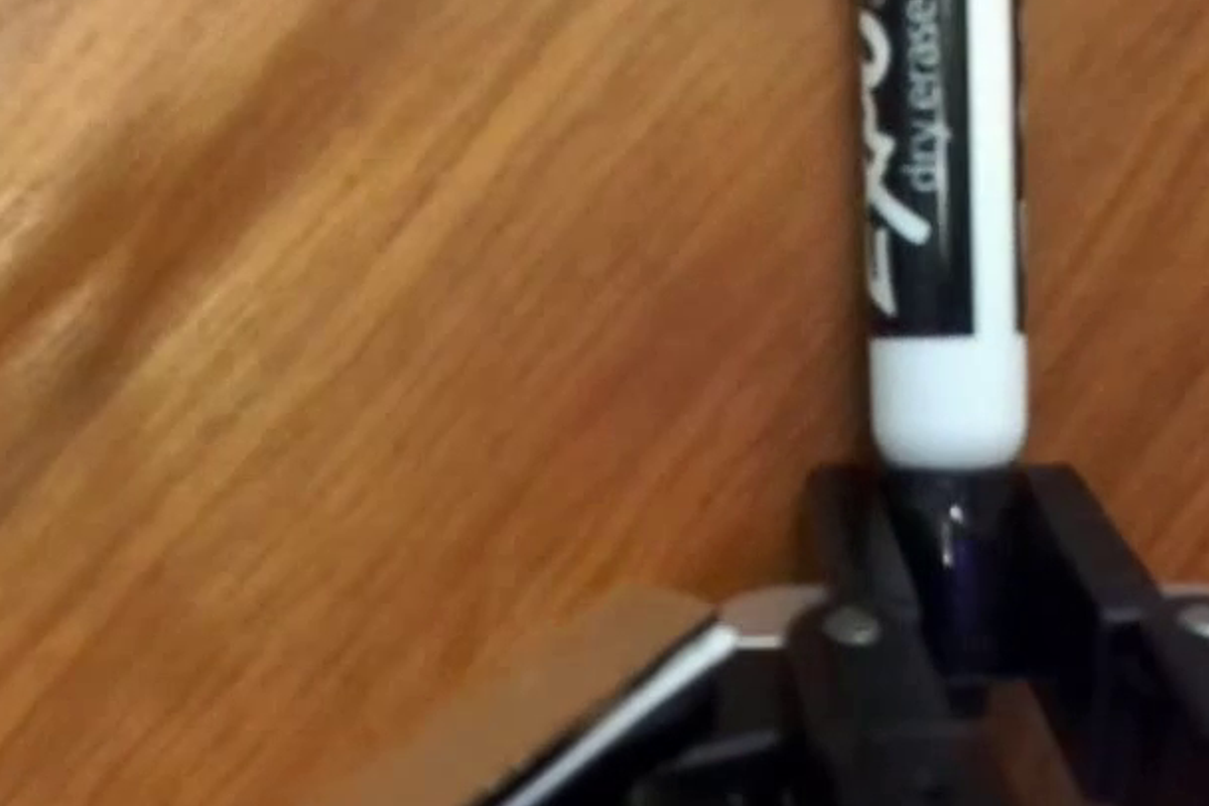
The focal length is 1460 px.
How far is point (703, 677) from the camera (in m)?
0.120
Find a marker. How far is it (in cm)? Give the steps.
Position in the image: (953, 400)
Endpoints: (860, 77), (1017, 75)
Apparent size = √((1017 - 860)² + (77 - 75)²) = 157 px
True size ≈ 1.6 cm
Depth = focal length × true size / apparent size = 1460 × 1.6 / 157 = 14.9 cm
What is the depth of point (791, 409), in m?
0.169
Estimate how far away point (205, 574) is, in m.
0.164
